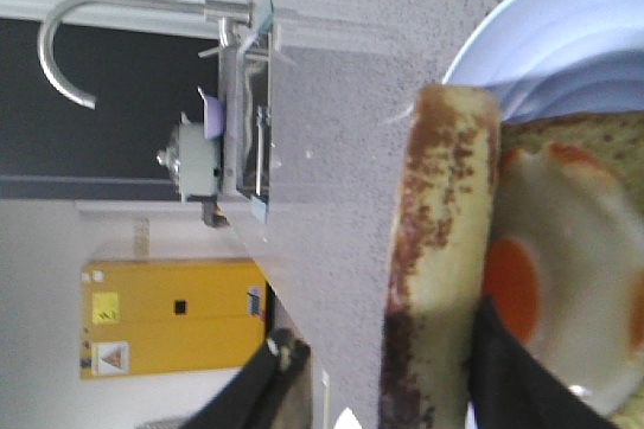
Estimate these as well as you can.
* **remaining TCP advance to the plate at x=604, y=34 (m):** 0.090
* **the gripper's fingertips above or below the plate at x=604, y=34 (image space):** below
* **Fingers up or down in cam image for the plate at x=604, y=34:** up
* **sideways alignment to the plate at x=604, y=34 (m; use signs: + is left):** -0.067
